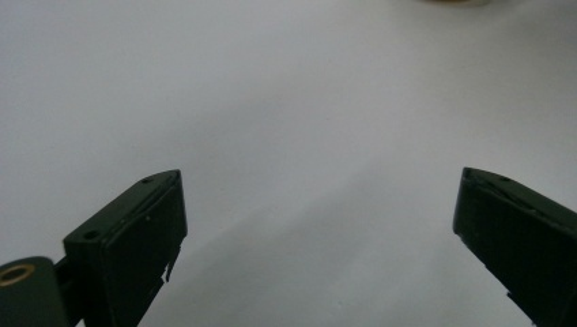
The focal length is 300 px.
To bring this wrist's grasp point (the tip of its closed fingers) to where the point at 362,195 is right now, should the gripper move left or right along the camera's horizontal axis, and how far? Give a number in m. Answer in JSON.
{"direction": "right", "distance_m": 0.026}

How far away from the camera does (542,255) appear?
65 mm

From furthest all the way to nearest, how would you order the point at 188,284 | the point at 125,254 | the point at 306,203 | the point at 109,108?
the point at 109,108
the point at 306,203
the point at 188,284
the point at 125,254

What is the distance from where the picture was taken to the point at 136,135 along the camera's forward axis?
0.498ft

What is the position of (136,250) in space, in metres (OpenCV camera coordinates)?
(-0.033, 0.019, 0.064)

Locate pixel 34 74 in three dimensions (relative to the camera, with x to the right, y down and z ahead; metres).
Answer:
(-0.147, -0.052, 0.170)

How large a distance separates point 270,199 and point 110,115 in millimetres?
99

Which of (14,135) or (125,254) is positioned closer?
(125,254)

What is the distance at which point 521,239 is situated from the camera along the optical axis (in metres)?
0.069

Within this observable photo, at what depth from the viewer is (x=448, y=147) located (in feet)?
0.518

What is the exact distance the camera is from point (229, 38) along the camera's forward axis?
0.195 metres

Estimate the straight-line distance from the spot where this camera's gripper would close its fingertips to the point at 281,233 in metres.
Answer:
0.031

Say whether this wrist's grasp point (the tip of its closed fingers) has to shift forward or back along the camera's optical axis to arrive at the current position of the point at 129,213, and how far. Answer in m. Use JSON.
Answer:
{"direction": "back", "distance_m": 0.049}

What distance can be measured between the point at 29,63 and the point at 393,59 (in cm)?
22.4

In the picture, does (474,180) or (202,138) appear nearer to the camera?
(474,180)

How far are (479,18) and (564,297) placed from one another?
0.753 feet

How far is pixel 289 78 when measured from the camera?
0.586 feet

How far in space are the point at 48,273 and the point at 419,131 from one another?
0.164 meters

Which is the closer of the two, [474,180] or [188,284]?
[474,180]

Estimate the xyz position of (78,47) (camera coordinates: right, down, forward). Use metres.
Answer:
(-0.132, -0.073, 0.183)

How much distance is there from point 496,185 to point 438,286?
63 millimetres

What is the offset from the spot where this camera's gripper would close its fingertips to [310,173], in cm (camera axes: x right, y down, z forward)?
(0.1, -0.3, 3.2)

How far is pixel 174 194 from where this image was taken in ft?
0.259

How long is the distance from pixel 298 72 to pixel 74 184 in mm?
132

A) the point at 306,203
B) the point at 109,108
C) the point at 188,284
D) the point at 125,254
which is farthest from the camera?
the point at 109,108

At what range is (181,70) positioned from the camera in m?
0.177

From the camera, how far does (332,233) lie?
0.429ft
